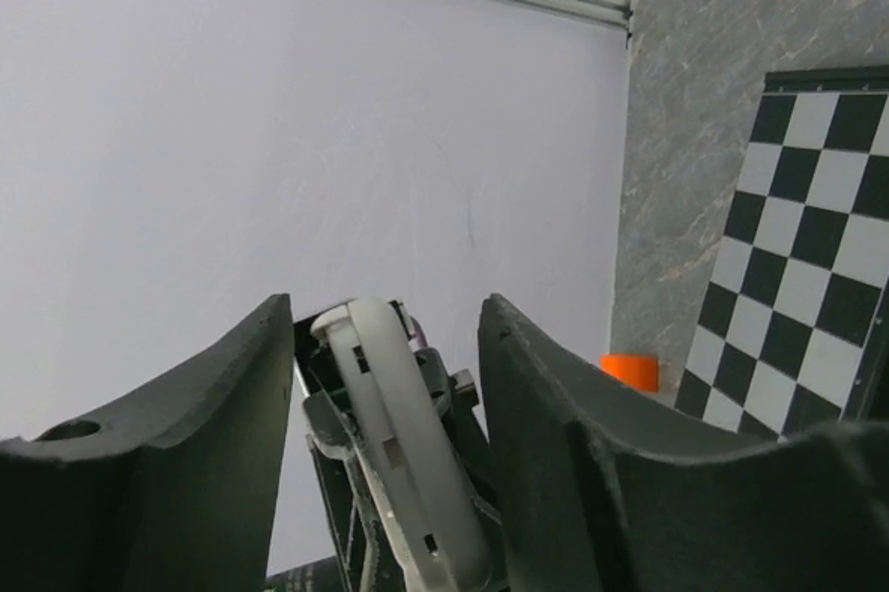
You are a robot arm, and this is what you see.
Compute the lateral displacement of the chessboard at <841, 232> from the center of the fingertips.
Around 10.5 inches right.

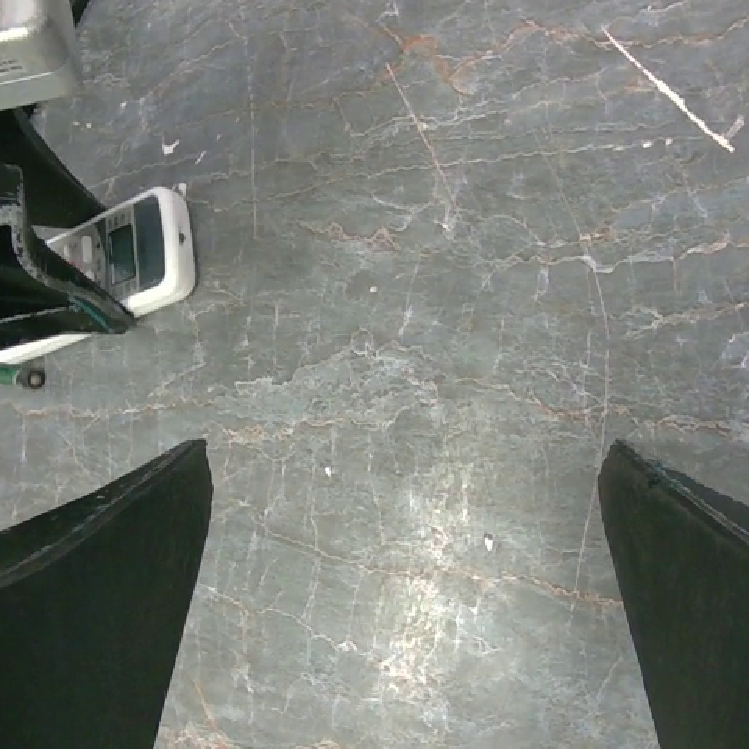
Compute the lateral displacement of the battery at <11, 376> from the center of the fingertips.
Around 8.4 inches left.

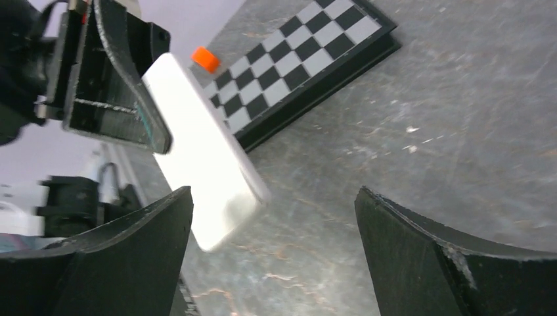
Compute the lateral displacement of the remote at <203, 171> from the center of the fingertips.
Around 1.7 inches left.

